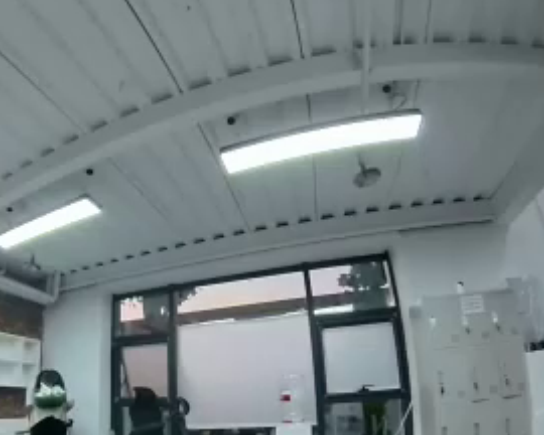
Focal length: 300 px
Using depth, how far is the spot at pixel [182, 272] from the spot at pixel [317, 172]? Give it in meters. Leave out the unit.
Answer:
1.947
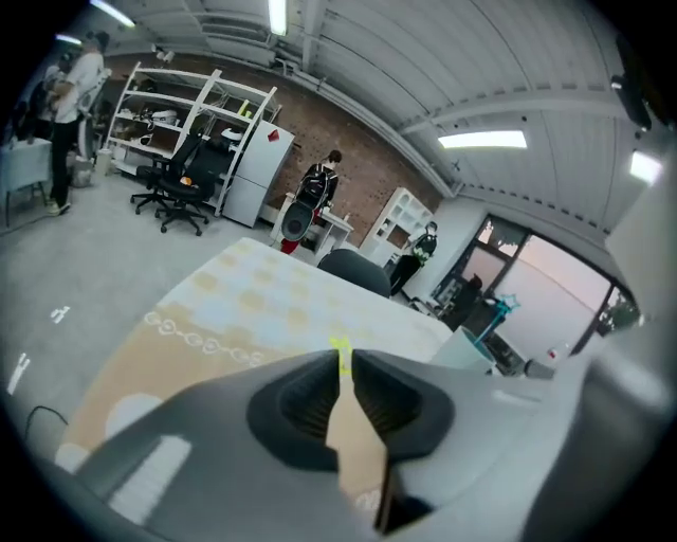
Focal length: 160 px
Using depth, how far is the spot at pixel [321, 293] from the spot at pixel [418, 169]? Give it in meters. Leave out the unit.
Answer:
3.747
